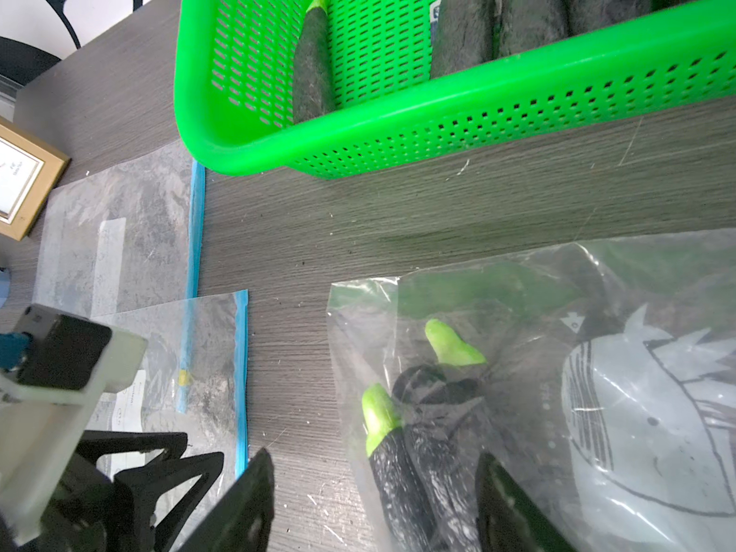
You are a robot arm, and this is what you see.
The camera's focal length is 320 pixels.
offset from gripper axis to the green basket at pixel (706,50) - Right by 10 centimeters / up by 10 centimeters.
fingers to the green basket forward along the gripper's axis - 6 centimeters.
